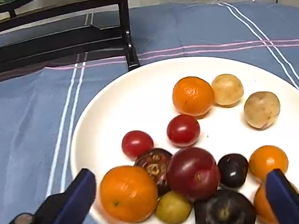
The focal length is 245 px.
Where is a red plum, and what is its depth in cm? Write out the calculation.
Position in the image: (193, 173)
Endpoints: (170, 161), (218, 184)
Size in pixels = sqrt((218 - 170)^2 + (184 - 161)^2) = 53 px
Physical size: about 3.7 cm
Depth = focal length * physical size / size in pixels = 245 * 3.7 / 53 = 17.1 cm
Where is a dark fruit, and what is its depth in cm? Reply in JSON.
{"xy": [224, 215], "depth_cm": 16.2}
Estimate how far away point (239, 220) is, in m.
0.160
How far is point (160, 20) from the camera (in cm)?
45.5
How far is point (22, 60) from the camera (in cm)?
32.7
